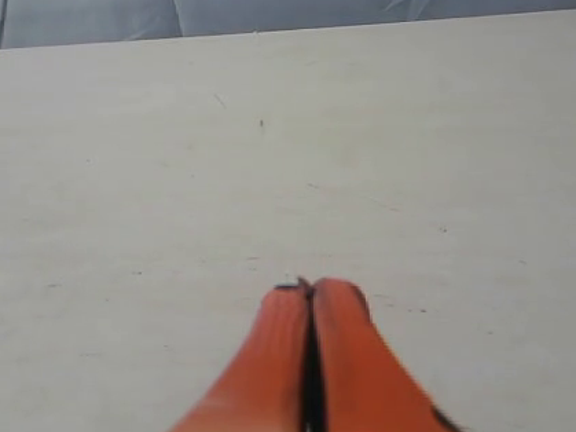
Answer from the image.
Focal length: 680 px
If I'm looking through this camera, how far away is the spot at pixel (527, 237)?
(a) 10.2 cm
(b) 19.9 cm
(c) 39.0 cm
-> (c) 39.0 cm
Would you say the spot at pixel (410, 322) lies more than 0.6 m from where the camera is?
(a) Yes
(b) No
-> (b) No
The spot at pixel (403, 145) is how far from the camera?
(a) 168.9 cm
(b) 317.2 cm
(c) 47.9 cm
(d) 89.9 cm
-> (c) 47.9 cm
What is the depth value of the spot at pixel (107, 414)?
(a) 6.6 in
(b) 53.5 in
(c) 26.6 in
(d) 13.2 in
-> (d) 13.2 in
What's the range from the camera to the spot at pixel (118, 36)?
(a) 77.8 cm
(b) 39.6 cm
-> (a) 77.8 cm
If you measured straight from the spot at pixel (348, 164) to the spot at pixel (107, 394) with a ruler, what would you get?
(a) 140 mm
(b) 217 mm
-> (b) 217 mm
